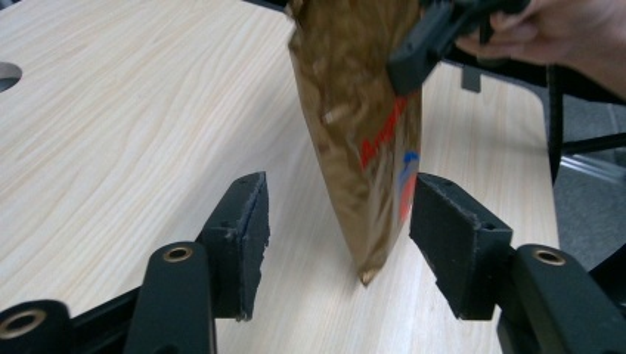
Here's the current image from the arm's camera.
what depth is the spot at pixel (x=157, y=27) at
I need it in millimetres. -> 365 mm
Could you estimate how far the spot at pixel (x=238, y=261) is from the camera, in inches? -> 2.8 in
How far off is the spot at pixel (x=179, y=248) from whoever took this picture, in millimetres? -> 69 mm
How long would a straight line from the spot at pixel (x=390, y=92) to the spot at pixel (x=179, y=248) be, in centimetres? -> 11.9 cm
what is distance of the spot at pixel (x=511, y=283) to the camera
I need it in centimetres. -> 6.9 cm
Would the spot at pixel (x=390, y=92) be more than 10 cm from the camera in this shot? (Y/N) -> Y
